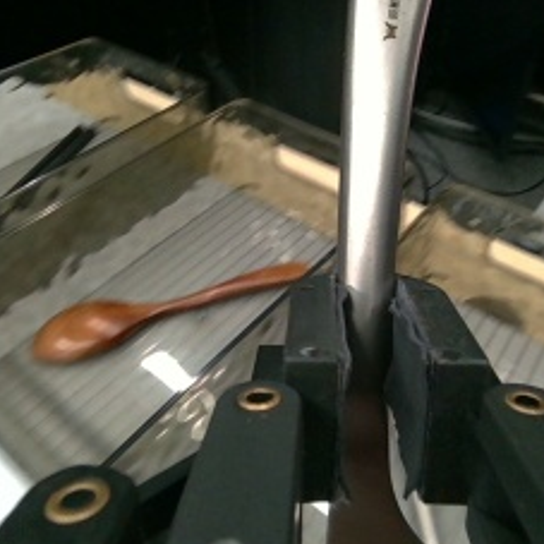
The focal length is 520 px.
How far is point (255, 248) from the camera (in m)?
0.384
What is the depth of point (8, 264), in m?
0.323
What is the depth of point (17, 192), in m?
0.307
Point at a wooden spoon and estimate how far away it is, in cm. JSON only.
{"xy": [89, 327], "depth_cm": 31.3}
